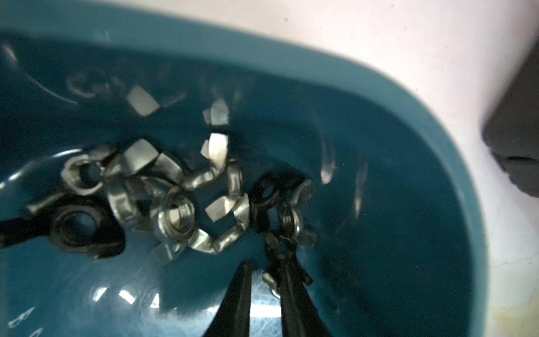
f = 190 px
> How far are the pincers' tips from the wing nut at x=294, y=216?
The fingertips are 3.1 centimeters from the wing nut at x=294, y=216.
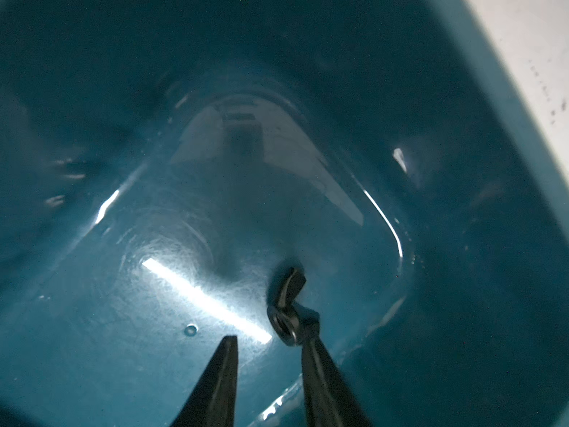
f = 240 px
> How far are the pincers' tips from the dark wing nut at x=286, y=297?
The fingertips are 2.7 centimeters from the dark wing nut at x=286, y=297.
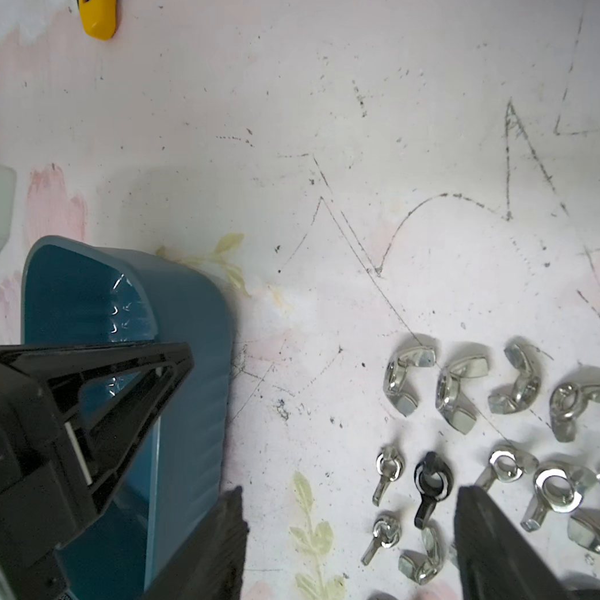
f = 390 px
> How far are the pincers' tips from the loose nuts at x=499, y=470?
The fingertips are 12.7 centimeters from the loose nuts at x=499, y=470.
